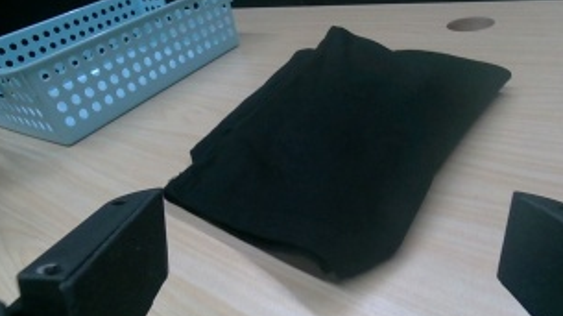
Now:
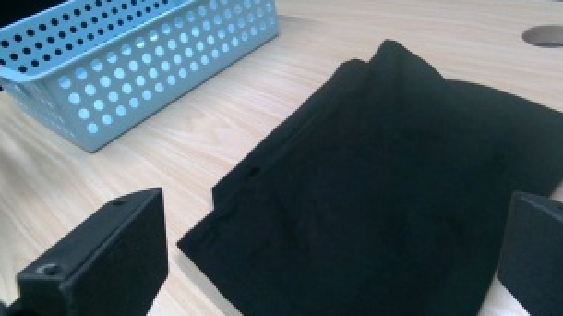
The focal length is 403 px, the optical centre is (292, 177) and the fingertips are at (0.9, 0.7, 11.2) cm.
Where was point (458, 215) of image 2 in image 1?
[403, 131]
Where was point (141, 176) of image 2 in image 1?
[121, 156]
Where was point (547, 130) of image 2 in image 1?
[467, 71]
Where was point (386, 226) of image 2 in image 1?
[345, 147]
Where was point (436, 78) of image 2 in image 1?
[378, 48]
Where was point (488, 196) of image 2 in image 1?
[425, 117]
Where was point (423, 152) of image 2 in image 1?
[371, 97]
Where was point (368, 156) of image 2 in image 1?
[325, 106]
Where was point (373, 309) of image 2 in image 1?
[340, 199]
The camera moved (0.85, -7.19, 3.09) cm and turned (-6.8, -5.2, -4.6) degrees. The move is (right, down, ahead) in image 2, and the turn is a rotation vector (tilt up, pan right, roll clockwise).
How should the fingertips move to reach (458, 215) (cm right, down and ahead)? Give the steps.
Same point in image 1: (403, 131)
Lens distortion: small
Corrected for the turn = (403, 131) rotated by (6.8, 5.2, 4.6) degrees = (452, 91)
Shift in y = 91 - 215 = -124 px
Pixels from centre = 91 - 177 = -86 px
Depth = (focal length · move down - pixels from centre · move ahead) / shift = (403 · (-7.19) - (-86) · 3.09) / (-124) = (-2897.57 - (-265.74)) / (-124) = -2631.83 / (-124) = 21.2 cm
Right of the camera = (x - centre x) · depth / focal length = (458 - 292) · 21.2 / 403 = 8.7 cm
Down from the camera = (y - centre y) · depth / focal length = (215 - 177) · 21.2 / 403 = 2.0 cm
Offset = (right, down, depth) - fingertips = (8.7, 2.0, 21.2) - (0.9, 0.7, 11.2) = (7.8, 1.3, 10.0) cm
If I closed now, would that point be between the fingertips? no
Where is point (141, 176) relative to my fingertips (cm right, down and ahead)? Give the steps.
Same point in image 1: (121, 156)
Lens distortion: small
Corrected for the turn = (121, 156) rotated by (6.8, 5.2, 4.6) degrees = (165, 97)
Shift in y = 97 - 176 = -79 px
Pixels from centre = 97 - 177 = -80 px
Depth = (focal length · move down - pixels from centre · move ahead) / shift = (403 · (-7.19) - (-80) · 3.09) / (-79) = (-2897.57 - (-247.2)) / (-79) = -2650.37 / (-79) = 33.5 cm
Right of the camera = (x - centre x) · depth / focal length = (141 - 292) · 33.5 / 403 = -12.6 cm
Down from the camera = (y - centre y) · depth / focal length = (176 - 177) · 33.5 / 403 = -0.1 cm
Offset = (right, down, depth) - fingertips = (-12.6, -0.1, 33.5) - (0.9, 0.7, 11.2) = (-13.5, -0.8, 22.3) cm
If I closed now, would that point be between the fingertips? no
